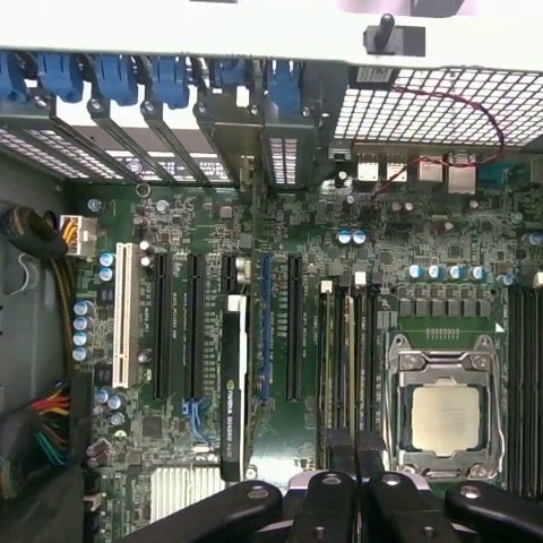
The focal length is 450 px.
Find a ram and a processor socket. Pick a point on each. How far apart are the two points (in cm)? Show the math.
Ram: pixel (348, 362), depth ≈ 28.3 cm
Processor socket: pixel (445, 417), depth ≈ 28.1 cm
Offset in the image plane ≈ 6.9 cm
Depth offset = 28.3 - 28.1 = 0.2 cm
Total distance = √(offset in the image plane² + depth offset²) = √(6.9² + 0.2²) = 6.9 cm
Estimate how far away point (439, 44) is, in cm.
14.0
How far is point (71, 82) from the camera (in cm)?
16.1
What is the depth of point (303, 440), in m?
0.282
